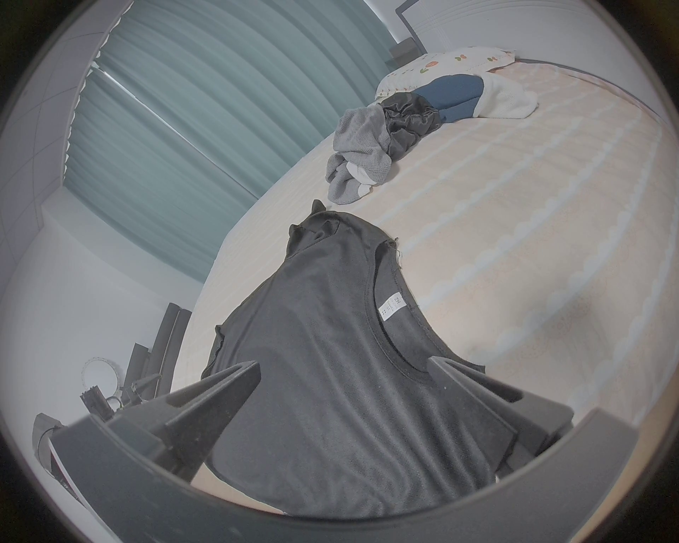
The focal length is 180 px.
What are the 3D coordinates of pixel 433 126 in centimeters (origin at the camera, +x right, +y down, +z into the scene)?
(21.4, -32.7, 31.5)

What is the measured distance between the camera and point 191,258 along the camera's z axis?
1.925 m

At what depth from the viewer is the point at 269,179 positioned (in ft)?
4.711

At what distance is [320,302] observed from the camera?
267 millimetres

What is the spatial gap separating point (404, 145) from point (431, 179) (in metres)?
0.137

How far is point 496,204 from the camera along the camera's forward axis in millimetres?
169

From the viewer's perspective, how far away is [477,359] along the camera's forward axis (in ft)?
0.401

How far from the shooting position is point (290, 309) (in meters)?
0.305

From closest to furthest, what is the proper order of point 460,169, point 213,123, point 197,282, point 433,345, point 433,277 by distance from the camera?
point 433,345, point 433,277, point 460,169, point 213,123, point 197,282

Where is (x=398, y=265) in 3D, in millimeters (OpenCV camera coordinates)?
(75, -8, 221)

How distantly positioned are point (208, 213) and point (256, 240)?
140.8cm

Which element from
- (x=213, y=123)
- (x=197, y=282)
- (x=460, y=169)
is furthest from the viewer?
(x=197, y=282)

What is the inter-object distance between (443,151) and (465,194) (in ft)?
0.449

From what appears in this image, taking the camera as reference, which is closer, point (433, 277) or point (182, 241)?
point (433, 277)

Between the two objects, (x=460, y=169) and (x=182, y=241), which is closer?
(x=460, y=169)

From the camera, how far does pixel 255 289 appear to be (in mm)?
434

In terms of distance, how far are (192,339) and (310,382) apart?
0.792 m

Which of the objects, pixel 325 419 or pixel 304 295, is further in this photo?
pixel 304 295

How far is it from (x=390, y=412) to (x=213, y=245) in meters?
2.303

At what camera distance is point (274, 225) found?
1.975ft

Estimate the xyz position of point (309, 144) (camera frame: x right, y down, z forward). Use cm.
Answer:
(-23.2, -101.1, 127.1)

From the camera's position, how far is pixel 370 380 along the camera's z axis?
167mm

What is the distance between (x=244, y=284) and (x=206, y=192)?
151.1 centimetres
